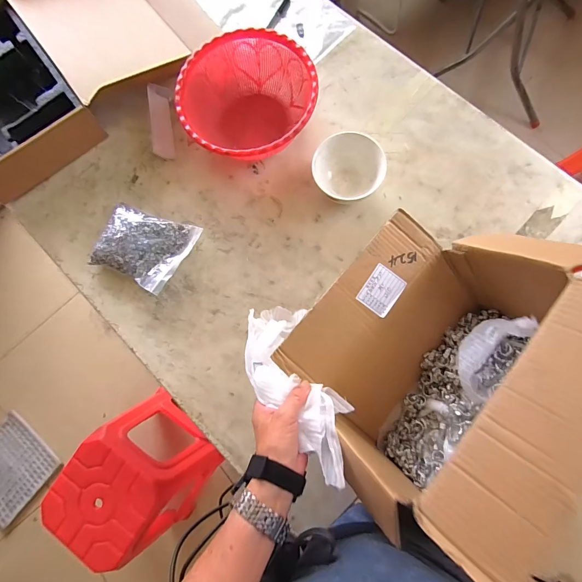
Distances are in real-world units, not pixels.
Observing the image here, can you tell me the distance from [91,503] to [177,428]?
0.447m

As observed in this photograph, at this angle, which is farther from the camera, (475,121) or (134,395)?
(134,395)

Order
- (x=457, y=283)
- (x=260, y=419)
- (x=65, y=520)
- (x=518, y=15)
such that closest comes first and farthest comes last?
(x=260, y=419) < (x=457, y=283) < (x=65, y=520) < (x=518, y=15)

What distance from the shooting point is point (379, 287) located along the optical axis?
45.8 cm

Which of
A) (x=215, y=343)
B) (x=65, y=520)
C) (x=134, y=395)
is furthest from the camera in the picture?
(x=134, y=395)

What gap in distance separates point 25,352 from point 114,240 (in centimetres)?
110.5

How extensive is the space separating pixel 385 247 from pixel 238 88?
0.479m

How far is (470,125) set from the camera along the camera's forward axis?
641 millimetres

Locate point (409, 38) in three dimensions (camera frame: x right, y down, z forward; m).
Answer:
(0.494, -1.051, 1.377)

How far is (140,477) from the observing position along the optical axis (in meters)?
0.842

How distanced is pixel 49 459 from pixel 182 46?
4.859 ft

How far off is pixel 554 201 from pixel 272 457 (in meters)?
0.645

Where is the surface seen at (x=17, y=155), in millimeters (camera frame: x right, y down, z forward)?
(-506, -251, 612)

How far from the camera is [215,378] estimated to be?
58.9 centimetres

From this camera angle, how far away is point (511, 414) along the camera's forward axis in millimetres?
291

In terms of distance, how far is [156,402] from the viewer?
3.693 ft

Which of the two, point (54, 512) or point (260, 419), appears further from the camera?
point (54, 512)

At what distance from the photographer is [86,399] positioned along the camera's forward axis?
1300 millimetres

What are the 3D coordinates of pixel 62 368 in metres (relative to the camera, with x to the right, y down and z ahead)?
(-0.919, 0.311, 1.331)

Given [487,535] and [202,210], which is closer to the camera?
[487,535]

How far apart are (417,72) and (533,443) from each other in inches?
26.98

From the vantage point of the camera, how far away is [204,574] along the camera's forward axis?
0.324 metres

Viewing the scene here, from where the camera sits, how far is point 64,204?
0.676m
